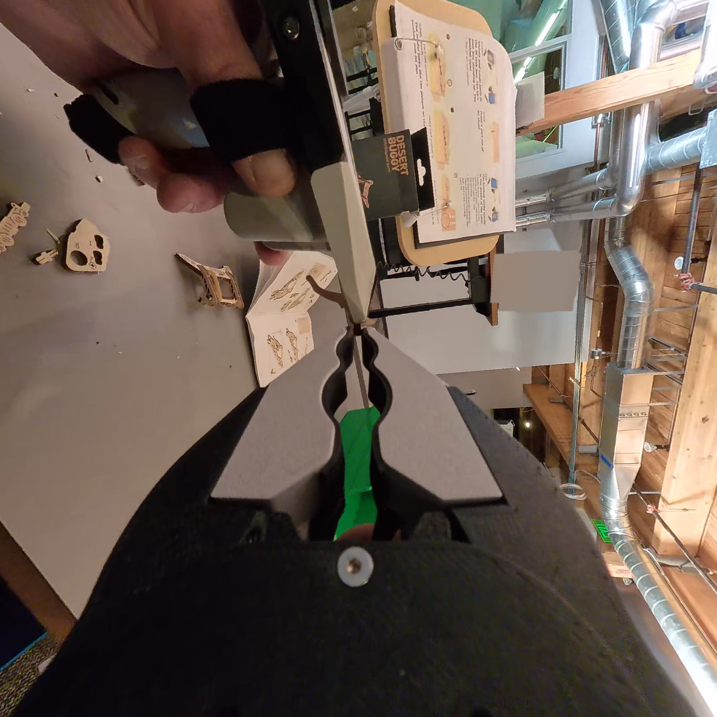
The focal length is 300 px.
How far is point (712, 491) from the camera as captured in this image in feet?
10.120

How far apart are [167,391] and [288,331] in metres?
0.187

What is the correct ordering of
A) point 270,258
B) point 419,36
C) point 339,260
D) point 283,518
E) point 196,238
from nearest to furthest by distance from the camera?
1. point 283,518
2. point 339,260
3. point 270,258
4. point 196,238
5. point 419,36

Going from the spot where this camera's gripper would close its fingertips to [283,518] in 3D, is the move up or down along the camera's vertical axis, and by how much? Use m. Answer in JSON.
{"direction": "down", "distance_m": 0.046}

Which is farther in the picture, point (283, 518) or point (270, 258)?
point (270, 258)

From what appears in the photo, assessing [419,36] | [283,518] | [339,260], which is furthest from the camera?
[419,36]

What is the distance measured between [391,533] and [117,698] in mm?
200

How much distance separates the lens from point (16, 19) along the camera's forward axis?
0.107 m

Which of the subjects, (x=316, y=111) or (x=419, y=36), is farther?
(x=419, y=36)

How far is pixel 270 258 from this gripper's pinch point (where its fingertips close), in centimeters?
6.6

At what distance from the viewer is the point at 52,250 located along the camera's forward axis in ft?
0.499

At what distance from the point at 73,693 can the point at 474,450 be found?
77 mm

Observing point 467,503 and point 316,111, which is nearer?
point 467,503

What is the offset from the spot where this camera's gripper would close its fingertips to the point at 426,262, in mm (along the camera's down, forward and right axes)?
(-137, 326, 108)

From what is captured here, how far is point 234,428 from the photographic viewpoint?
0.262 ft

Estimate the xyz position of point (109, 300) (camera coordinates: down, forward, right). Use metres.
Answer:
(-0.035, 0.181, -0.149)

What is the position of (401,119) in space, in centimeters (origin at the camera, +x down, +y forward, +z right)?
(-31.1, 39.1, 5.6)

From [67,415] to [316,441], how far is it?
160mm

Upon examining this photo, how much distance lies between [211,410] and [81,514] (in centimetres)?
10.4

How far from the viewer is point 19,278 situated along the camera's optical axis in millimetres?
142

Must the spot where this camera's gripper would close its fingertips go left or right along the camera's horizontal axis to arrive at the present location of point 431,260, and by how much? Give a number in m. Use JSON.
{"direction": "right", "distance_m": 0.116}

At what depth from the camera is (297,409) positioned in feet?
0.281

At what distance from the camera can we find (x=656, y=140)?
2.490 metres

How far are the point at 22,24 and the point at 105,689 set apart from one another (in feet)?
0.650

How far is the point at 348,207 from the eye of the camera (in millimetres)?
116

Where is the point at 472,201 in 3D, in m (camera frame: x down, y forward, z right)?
(-0.263, 0.502, 0.190)

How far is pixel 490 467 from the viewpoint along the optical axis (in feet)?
0.231
